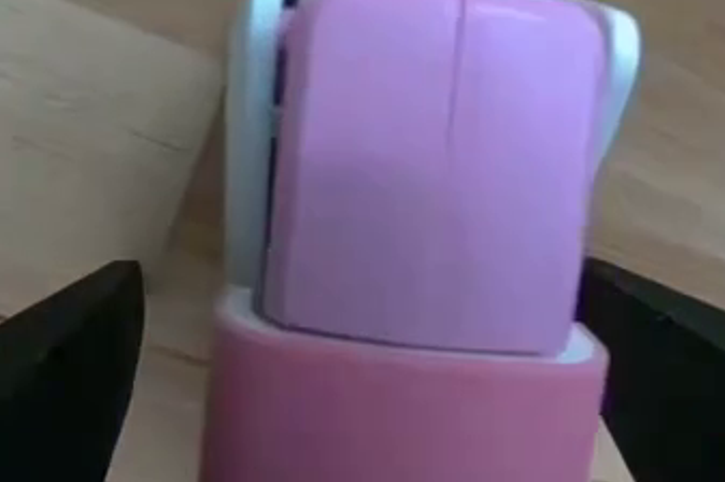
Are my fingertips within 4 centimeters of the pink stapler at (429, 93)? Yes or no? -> No
